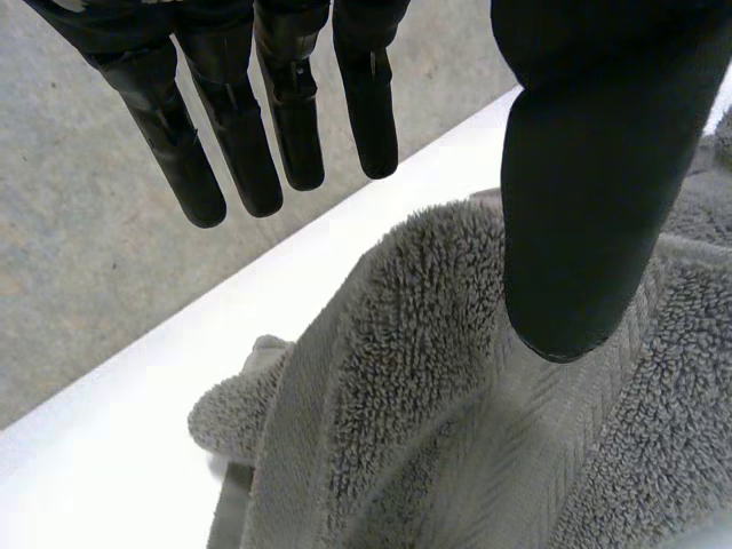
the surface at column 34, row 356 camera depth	56.7 centimetres.
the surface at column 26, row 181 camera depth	53.5 centimetres.
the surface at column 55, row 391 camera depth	58.2 centimetres.
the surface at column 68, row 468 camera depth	40.0 centimetres.
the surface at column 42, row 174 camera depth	54.3 centimetres.
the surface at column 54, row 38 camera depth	52.0 centimetres.
